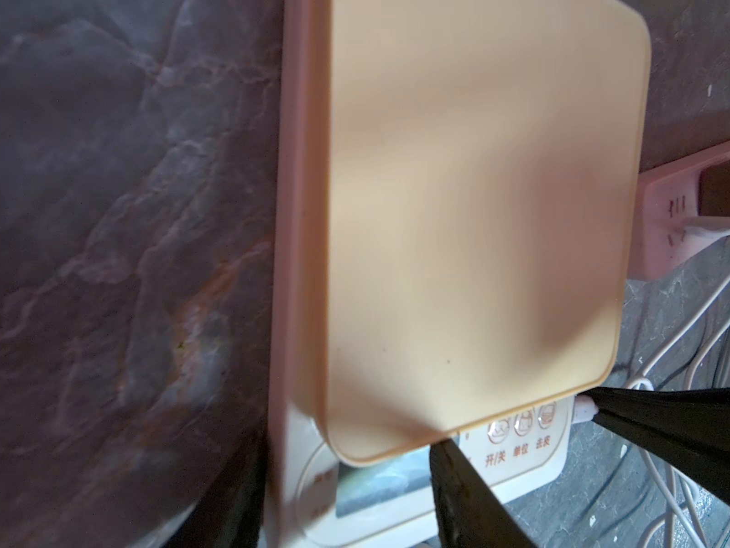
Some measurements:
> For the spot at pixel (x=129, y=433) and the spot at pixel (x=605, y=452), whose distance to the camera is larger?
the spot at pixel (x=605, y=452)
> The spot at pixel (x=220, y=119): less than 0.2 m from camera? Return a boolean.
true
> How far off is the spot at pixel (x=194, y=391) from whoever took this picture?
0.085 m
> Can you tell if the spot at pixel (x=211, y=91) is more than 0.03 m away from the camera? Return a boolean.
true
